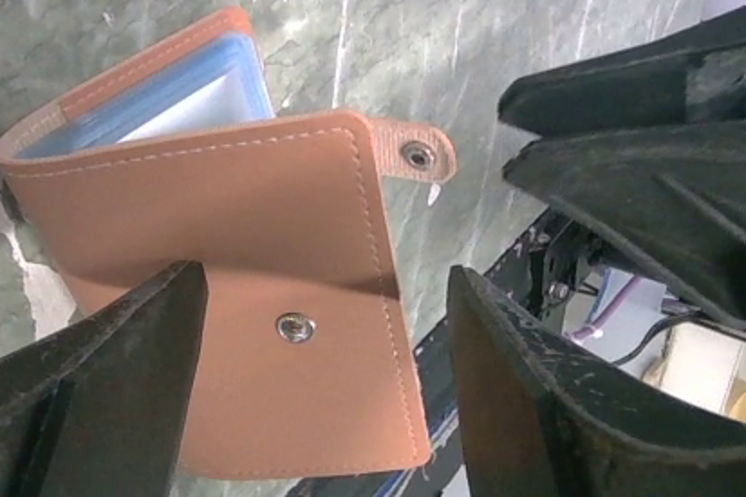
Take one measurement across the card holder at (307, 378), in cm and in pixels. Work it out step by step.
Actual size ≈ 12.5 cm
Edge pixels: (157, 45), (411, 465)
Size in the image = √((411 − 157)² + (465 − 45)²) = 491 px
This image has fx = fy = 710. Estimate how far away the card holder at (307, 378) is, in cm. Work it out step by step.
Distance from the camera = focal length × actual size ÷ size in the image = 710 × 12.5 ÷ 491 = 18.1 cm
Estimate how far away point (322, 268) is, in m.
0.150
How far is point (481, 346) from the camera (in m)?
0.110
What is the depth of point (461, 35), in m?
0.296
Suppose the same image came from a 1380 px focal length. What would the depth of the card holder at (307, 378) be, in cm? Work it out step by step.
Distance from the camera = focal length × actual size ÷ size in the image = 1380 × 12.5 ÷ 491 = 35.1 cm
